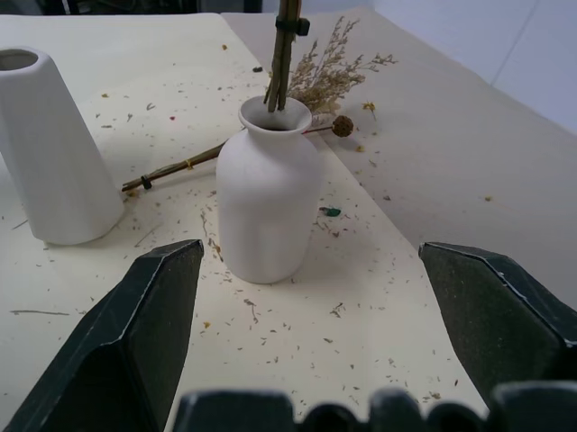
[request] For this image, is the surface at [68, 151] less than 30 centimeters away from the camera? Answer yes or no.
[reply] Yes.
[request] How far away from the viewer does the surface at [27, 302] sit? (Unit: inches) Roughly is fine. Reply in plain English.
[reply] In camera coordinates, the surface at [27, 302] has a depth of 10 inches.
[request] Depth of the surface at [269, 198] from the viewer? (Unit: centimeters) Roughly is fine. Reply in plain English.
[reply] The surface at [269, 198] appears at a camera distance of 22 centimeters.
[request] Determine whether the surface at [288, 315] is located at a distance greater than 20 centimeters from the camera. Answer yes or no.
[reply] Yes.
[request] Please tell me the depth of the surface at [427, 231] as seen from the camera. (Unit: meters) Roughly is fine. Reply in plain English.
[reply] From the lens, the surface at [427, 231] is about 0.36 meters away.
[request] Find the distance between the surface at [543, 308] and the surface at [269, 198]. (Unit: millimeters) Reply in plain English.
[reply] In the real scene, the surface at [543, 308] and the surface at [269, 198] are separated by 172 millimeters, point to point.
